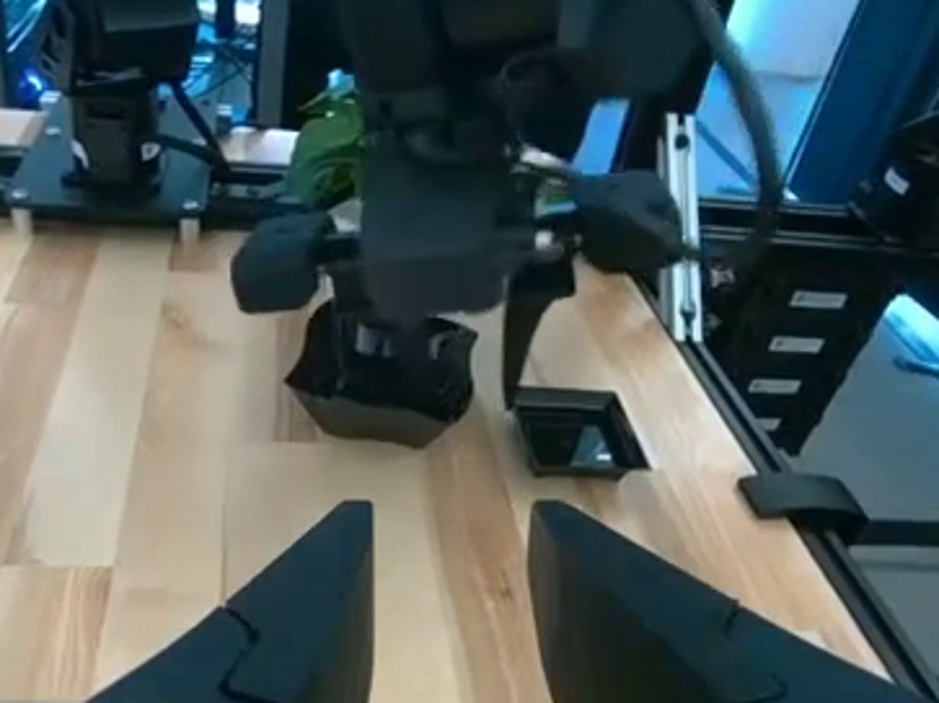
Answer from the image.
**Question:** How far do the fingertips need to slide left or right to match up with the small flat square dish at (x=585, y=438)?
**Answer:** The TCP must translate sideways to align with the small flat square dish at (x=585, y=438), by 95 mm to the right.

**Question:** How far do the fingertips need to slide left or right to match up with the dark rounded dish at (x=381, y=370)?
**Answer:** The TCP must translate sideways to align with the dark rounded dish at (x=381, y=370), by 11 mm to the left.

**Question:** Advance the TCP 100 mm along its approach direction: would it remain short of the small flat square dish at (x=585, y=438)? Answer yes or no.
**Answer:** Yes

**Question:** How much reach is still needed along the approach axis to get level with the dark rounded dish at (x=381, y=370)?
**Answer:** The remaining forward travel before the fingers are even with the dark rounded dish at (x=381, y=370) is 282 mm.

